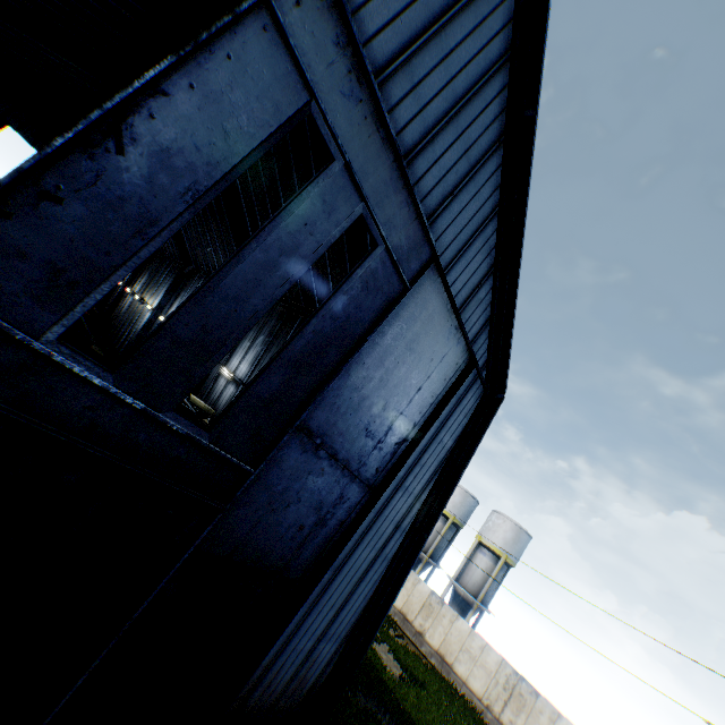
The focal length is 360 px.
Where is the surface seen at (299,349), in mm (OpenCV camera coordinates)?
(-1032, -214, 5949)

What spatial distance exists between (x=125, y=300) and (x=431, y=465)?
41.3 metres

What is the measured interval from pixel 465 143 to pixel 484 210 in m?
1.60

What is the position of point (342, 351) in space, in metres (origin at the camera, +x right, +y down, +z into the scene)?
(-0.36, -0.20, 6.59)

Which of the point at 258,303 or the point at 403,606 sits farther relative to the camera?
the point at 403,606

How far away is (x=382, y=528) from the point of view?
9.84 m

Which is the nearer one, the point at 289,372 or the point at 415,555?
the point at 289,372

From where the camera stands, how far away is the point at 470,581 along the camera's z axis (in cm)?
3297

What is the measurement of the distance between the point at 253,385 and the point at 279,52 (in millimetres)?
4317

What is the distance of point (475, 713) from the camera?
22453 mm

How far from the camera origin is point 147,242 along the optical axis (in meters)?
4.09

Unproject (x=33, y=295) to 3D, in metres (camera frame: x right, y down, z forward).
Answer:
(-3.28, -0.67, 3.61)

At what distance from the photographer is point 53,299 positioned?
12.2ft

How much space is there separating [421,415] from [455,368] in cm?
158

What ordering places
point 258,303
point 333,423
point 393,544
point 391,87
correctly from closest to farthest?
1. point 258,303
2. point 391,87
3. point 333,423
4. point 393,544

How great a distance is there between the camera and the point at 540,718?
2195 centimetres

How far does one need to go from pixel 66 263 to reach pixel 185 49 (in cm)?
251

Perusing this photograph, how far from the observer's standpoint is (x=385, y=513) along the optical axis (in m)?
9.72

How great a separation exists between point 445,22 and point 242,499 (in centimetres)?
874

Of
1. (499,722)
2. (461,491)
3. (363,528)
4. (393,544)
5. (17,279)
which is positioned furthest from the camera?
(461,491)

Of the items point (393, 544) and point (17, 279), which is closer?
point (17, 279)

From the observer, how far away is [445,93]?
6465 mm

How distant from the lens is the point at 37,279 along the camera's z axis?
141 inches
